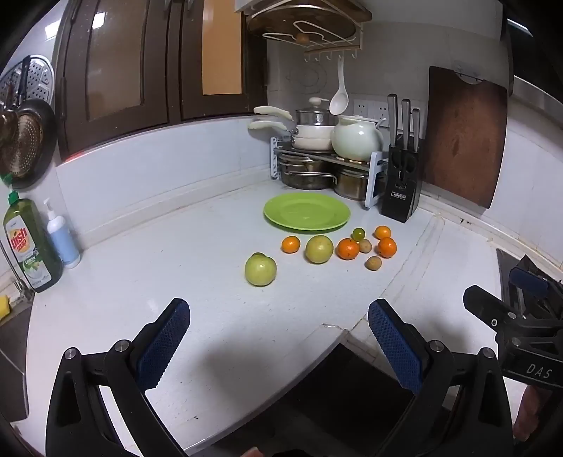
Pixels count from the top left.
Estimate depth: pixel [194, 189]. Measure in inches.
About 24.7in.

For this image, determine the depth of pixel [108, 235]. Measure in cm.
About 47.2cm.

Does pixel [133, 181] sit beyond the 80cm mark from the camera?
No.

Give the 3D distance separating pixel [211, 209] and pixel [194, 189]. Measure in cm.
About 10.5cm.

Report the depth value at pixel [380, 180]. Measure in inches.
About 23.8in.

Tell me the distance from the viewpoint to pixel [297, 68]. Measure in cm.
About 62.1cm.

